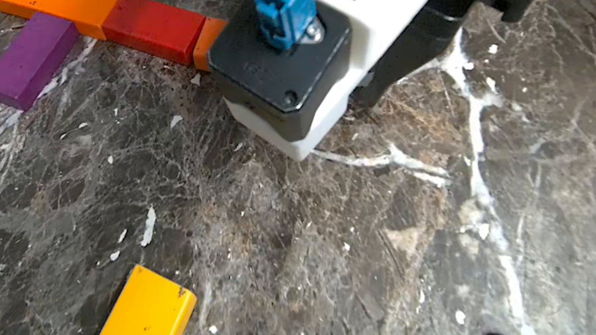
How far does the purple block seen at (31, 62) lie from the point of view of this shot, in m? The camera is 0.270m from the purple block seen at (31, 62).
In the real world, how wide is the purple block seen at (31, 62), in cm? Approximately 3.2cm.
